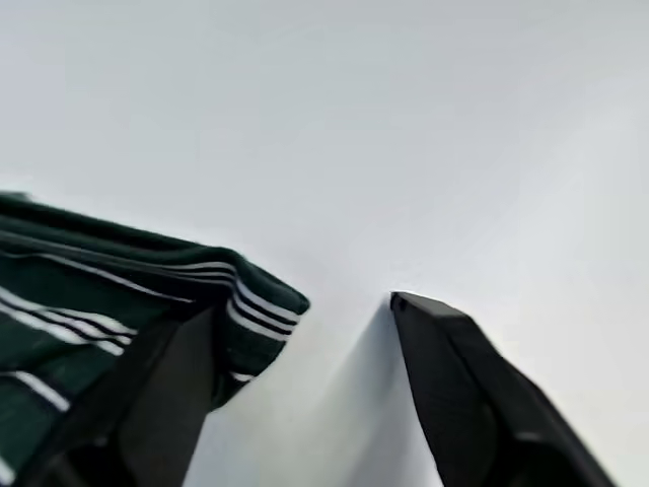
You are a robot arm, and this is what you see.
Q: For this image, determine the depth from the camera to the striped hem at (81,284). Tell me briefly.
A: 9.3 centimetres.
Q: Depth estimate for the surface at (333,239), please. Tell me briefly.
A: About 10.8 centimetres.
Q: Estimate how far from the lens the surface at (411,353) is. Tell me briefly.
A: Estimated at 8.1 centimetres.
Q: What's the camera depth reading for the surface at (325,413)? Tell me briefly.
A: It's 9.3 centimetres away.
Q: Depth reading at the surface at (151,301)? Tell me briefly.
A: About 9.1 centimetres.
